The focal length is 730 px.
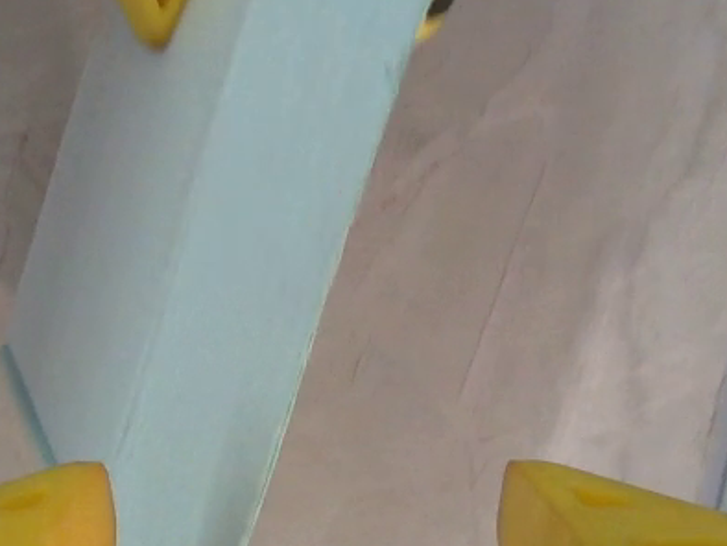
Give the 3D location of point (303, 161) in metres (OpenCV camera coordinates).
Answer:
(-0.010, -0.018, 0.118)

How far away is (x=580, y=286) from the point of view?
28.5cm

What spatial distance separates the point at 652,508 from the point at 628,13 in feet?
0.941

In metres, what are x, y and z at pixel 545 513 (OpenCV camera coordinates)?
(0.019, 0.026, 0.082)

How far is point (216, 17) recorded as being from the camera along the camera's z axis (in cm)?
13.8

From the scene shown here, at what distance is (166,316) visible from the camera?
0.401 feet

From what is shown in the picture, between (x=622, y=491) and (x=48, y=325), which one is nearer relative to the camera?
(x=622, y=491)

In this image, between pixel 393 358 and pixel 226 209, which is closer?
pixel 226 209

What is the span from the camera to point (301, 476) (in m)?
0.252

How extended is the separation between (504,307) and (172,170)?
17.0 centimetres

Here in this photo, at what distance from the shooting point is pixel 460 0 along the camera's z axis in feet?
0.999

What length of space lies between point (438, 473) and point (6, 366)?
15.3cm

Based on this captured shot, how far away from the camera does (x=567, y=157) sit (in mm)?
296

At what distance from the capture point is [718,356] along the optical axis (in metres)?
0.288

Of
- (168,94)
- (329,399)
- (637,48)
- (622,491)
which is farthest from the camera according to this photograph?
(637,48)

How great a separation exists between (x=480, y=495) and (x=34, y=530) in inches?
8.26

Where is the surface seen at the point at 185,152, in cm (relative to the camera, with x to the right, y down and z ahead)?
(-3.4, -2.3, 13.4)

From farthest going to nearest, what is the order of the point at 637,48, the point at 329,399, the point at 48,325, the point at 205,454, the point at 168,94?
the point at 637,48 > the point at 329,399 > the point at 48,325 > the point at 168,94 > the point at 205,454

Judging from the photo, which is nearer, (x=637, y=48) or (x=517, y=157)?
(x=517, y=157)

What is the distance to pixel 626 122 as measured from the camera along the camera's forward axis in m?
0.305

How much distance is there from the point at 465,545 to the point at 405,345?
7.0 centimetres

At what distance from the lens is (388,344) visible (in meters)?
0.267
